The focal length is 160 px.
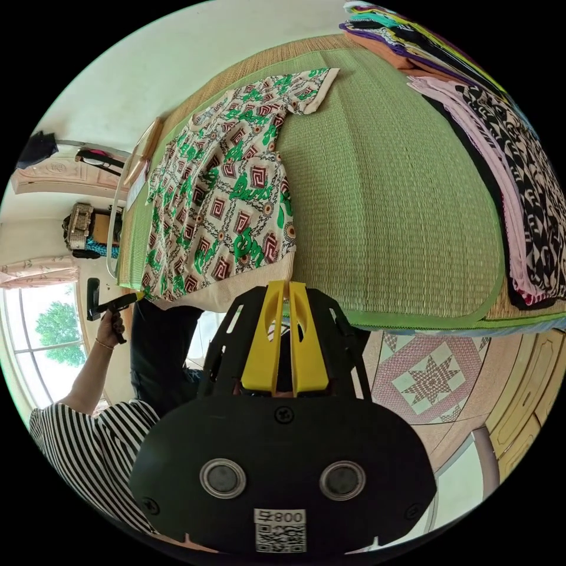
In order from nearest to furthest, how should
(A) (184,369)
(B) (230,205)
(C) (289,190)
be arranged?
(C) (289,190)
(B) (230,205)
(A) (184,369)

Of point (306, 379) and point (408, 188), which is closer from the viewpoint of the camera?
point (306, 379)

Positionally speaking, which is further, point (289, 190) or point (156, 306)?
point (156, 306)

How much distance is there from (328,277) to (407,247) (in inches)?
4.51

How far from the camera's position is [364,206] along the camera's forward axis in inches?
7.61

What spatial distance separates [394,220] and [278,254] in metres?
0.170

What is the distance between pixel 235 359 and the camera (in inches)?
2.66

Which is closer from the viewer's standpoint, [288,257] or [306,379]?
[306,379]

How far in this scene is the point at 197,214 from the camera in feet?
1.140

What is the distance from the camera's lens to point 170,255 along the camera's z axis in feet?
1.314

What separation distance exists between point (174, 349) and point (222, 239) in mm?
490

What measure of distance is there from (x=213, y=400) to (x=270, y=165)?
33.2 centimetres

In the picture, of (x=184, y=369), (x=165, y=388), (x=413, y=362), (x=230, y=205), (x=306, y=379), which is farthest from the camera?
(x=413, y=362)

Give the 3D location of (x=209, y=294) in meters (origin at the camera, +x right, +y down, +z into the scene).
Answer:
(-0.158, 0.013, 0.324)

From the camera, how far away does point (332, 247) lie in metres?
0.218

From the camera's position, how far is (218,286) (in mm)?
312

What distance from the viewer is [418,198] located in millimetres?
163

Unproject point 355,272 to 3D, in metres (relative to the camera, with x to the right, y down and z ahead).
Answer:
(0.091, -0.021, 0.203)

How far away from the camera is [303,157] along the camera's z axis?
0.232 meters

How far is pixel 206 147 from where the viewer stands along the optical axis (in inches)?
13.69

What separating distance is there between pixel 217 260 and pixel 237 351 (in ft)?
0.928

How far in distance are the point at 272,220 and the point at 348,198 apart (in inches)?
4.75

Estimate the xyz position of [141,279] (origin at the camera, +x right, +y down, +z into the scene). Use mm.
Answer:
(-542, -33, 487)
